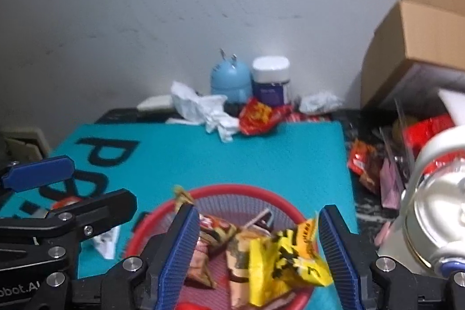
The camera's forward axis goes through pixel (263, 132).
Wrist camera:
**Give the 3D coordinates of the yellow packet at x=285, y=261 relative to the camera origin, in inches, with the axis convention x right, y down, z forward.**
(0.7, 3.4, 7.0)

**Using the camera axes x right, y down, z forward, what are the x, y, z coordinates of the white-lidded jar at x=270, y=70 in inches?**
(0.8, -4.7, 18.8)

